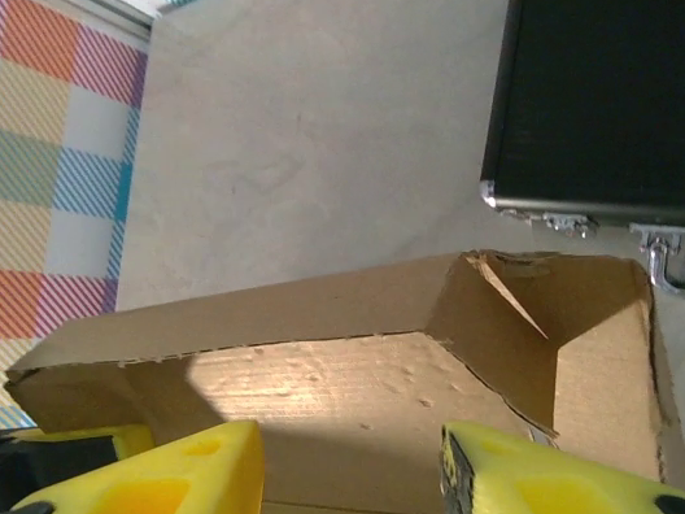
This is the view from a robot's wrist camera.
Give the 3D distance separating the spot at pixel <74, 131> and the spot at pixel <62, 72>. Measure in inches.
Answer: 3.1
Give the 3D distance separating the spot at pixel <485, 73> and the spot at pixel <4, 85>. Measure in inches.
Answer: 23.2
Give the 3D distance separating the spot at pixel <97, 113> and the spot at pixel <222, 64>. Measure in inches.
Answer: 9.4
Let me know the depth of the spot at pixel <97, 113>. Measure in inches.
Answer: 28.6
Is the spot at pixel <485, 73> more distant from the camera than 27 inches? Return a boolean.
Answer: False
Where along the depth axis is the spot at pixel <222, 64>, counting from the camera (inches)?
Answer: 24.0
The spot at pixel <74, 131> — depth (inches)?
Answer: 27.6
